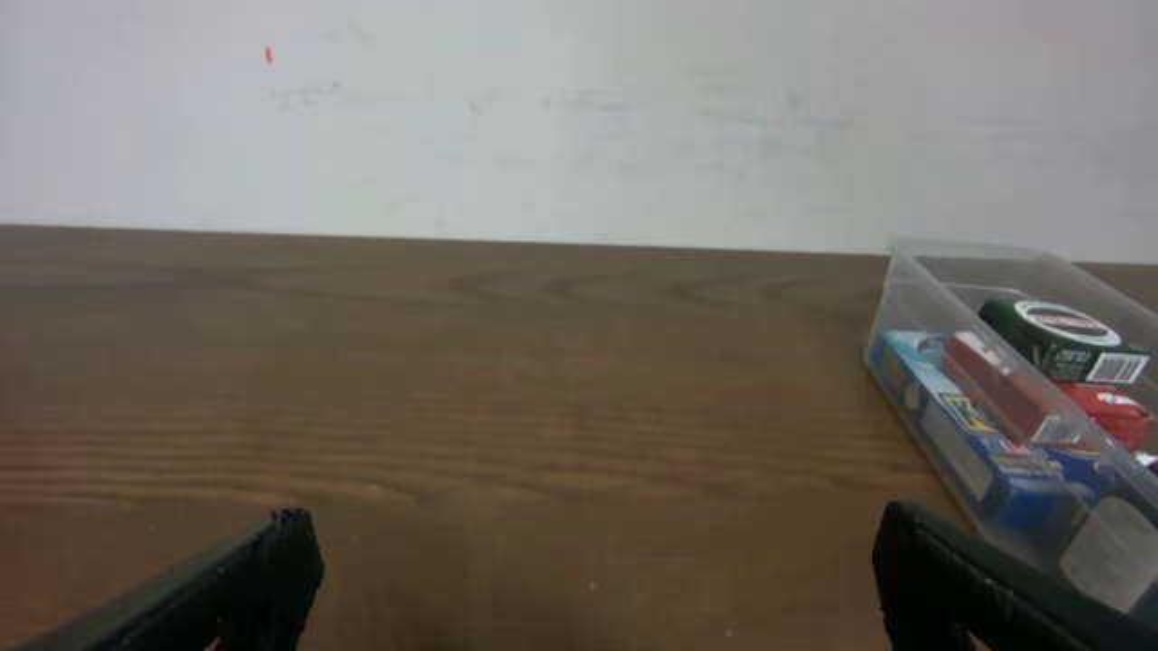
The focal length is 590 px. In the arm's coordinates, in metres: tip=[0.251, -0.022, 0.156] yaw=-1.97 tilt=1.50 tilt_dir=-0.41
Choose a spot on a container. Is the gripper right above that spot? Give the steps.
Container: pixel (1055, 490)
Spot straight below the gripper: below the image
Error right in the image ≈ 0.263 m
Error up in the image ≈ 0.156 m
Image right, in the arm's axes = (cos(yaw), sin(yaw)) = (cos(-1.97), sin(-1.97)) = (-0.389, -0.921)
Image up, in the arm's axes = (-sin(yaw), cos(yaw)) = (0.921, -0.389)
Move = error right * image right + error up * image up = 0.263 * (-0.389, -0.921) + 0.156 * (0.921, -0.389) = (0.041, -0.303) m
New position = tip + move = (0.251, -0.022) + (0.041, -0.303) = (0.292, -0.325) m
Length of the move = sqrt(0.041^2 + (-0.303)^2) = 0.306 m
Lined up (within 0.02 m)? 0.306 >= 0.02, so no
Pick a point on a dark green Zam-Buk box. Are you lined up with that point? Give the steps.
Dark green Zam-Buk box: pixel (1075, 349)
Spot straight below the gripper: below the image
Error right in the image ≈ 0.292 m
Error up in the image ≈ 0.216 m
Image right, in the arm's axes = (cos(yaw), sin(yaw)) = (cos(-1.97), sin(-1.97)) = (-0.389, -0.921)
Image up, in the arm's axes = (-sin(yaw), cos(yaw)) = (0.921, -0.389)
Move = error right * image right + error up * image up = 0.292 * (-0.389, -0.921) + 0.216 * (0.921, -0.389) = (0.085, -0.353) m
New position = tip + move = (0.251, -0.022) + (0.085, -0.353) = (0.336, -0.375) m
Length of the move = sqrt(0.085^2 + (-0.353)^2) = 0.363 m
Lined up (within 0.02 m)? 0.363 >= 0.02, so no
